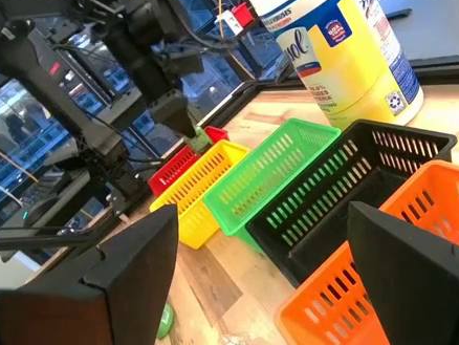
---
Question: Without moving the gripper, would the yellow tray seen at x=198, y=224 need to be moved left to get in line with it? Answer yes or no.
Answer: No

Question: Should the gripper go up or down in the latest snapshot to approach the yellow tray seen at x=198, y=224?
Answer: Down

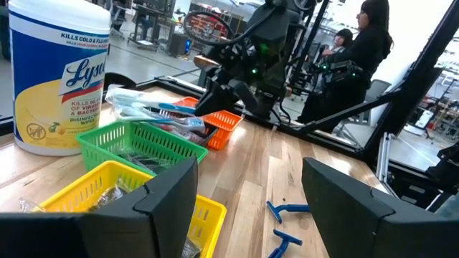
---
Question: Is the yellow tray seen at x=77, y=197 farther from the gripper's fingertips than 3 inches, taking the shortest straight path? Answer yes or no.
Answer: Yes

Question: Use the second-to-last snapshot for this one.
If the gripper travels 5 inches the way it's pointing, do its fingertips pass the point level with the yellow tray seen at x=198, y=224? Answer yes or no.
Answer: No

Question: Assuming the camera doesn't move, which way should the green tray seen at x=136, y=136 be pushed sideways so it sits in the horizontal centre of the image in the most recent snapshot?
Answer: Right

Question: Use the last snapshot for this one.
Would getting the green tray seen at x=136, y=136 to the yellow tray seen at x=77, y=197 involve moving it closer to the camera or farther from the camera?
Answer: Closer

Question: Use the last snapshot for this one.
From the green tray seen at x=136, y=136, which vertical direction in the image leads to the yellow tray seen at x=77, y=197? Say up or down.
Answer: Down

